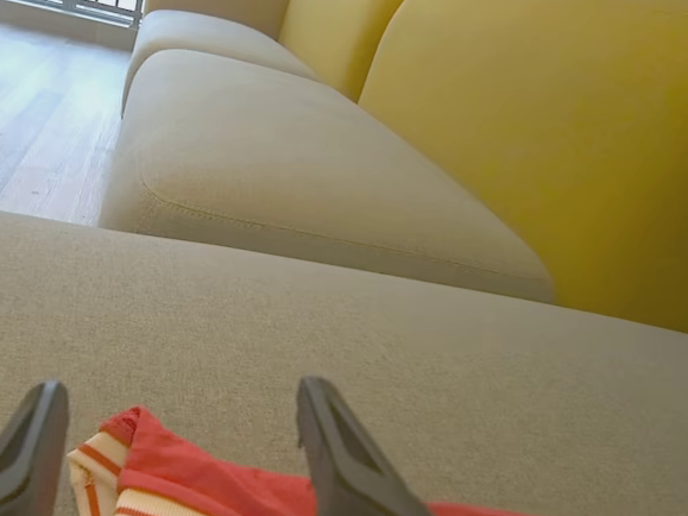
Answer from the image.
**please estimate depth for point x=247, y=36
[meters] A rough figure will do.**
2.27 m

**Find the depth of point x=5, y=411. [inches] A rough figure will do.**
9 in

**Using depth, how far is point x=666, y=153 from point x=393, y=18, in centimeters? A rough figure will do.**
106 cm

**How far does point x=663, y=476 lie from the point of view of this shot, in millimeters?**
353 mm

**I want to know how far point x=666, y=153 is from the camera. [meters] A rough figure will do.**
0.81 m

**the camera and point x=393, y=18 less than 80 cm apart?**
No

